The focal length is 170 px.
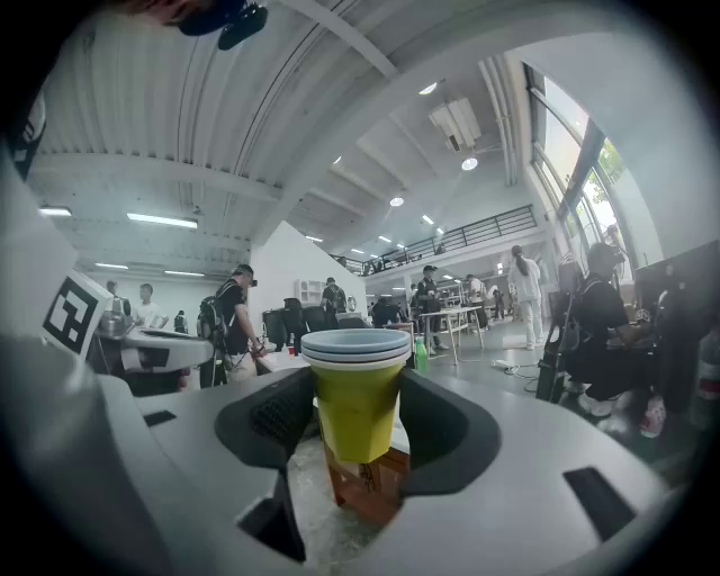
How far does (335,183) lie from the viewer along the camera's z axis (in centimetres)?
597.8

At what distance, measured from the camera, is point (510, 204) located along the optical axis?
4111 millimetres

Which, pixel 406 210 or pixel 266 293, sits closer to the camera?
pixel 266 293

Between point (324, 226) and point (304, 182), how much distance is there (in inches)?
274.27

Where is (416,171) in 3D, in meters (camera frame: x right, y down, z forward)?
(2.122, -4.216, 5.447)

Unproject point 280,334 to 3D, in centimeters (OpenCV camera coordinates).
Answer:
(-133.1, 84.1, 264.9)

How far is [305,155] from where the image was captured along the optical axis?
1559 mm

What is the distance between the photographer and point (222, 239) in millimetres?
2943

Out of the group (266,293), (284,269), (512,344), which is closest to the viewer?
(512,344)

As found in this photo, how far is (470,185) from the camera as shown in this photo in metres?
4.903

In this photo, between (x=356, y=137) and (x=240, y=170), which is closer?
(x=356, y=137)

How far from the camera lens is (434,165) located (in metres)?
4.924

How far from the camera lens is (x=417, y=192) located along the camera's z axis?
6230 millimetres

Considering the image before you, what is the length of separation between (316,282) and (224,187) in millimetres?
3327

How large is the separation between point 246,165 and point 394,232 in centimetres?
666.6

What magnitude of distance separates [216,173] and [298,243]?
3.117 m

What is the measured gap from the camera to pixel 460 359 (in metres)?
2.195

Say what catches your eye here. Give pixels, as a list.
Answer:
- cup [356, 419]
